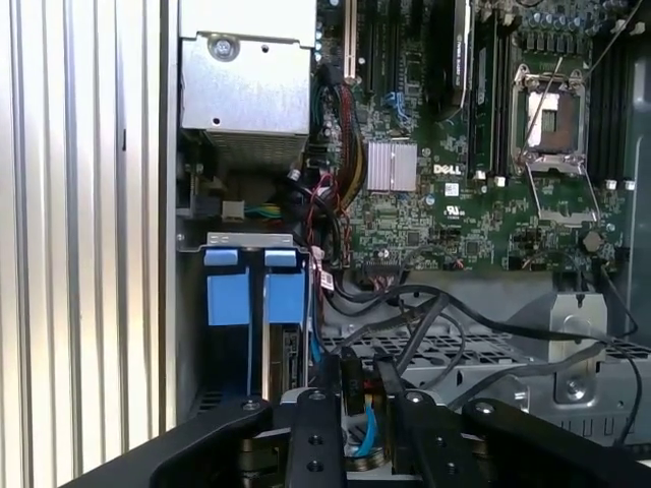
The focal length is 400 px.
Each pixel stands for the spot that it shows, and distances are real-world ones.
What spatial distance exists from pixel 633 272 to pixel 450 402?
0.824 ft

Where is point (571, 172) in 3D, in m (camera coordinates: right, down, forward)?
(0.232, -0.073, 0.375)

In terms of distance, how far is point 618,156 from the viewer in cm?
38.4

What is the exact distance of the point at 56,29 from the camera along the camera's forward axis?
0.328 metres

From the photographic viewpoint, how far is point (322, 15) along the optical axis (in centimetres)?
33.8

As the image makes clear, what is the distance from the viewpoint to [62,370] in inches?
13.40

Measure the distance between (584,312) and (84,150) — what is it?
16.59 inches

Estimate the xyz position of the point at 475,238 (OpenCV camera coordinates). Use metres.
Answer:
(0.141, -0.010, 0.375)

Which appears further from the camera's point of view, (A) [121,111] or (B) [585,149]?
(B) [585,149]

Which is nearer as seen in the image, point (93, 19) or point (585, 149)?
point (93, 19)

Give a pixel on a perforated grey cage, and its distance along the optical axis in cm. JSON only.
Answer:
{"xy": [488, 347], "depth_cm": 33.6}

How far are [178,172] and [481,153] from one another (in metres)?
0.262

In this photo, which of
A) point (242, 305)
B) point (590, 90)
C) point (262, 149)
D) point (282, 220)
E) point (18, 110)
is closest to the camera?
point (242, 305)

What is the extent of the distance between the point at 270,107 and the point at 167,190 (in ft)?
0.212

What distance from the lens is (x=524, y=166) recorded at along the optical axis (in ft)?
1.223

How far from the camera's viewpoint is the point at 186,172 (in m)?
0.216

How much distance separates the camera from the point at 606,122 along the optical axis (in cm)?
38.2

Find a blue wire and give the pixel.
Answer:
(370, 432)

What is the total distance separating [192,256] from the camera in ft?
0.694

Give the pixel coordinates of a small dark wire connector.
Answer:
[353,384]
